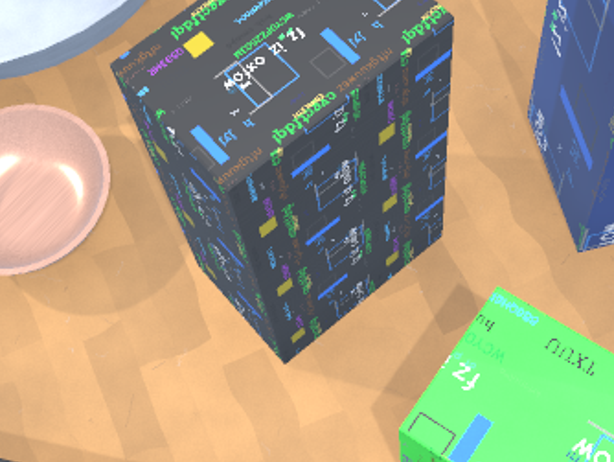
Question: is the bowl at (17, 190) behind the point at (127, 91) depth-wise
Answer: Yes.

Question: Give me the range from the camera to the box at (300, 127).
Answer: 336 mm.

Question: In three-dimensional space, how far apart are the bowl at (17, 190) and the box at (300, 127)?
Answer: 230 mm.

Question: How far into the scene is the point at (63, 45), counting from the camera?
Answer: 517 mm.

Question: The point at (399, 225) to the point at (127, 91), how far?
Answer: 140 mm.

